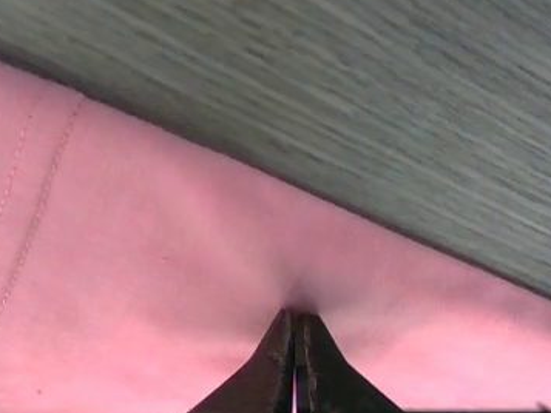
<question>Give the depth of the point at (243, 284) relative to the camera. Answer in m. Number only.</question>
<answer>0.143</answer>
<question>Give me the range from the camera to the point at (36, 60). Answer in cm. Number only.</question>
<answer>12.2</answer>
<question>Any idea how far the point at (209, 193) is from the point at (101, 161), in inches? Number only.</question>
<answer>0.9</answer>
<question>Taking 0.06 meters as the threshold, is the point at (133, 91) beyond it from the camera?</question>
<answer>Yes.</answer>
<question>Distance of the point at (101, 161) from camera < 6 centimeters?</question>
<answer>No.</answer>
